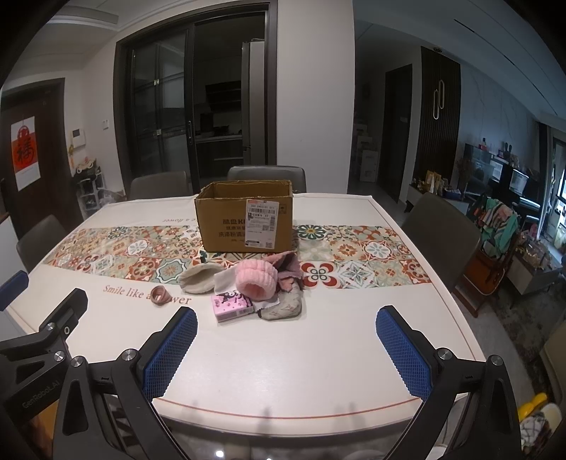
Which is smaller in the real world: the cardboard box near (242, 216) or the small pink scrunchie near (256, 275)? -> The small pink scrunchie.
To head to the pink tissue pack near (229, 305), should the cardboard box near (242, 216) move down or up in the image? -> Down.
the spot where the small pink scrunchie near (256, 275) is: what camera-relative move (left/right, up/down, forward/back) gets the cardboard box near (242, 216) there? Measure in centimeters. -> Right 5.0 centimetres / down 11.6 centimetres / back 12.9 centimetres.
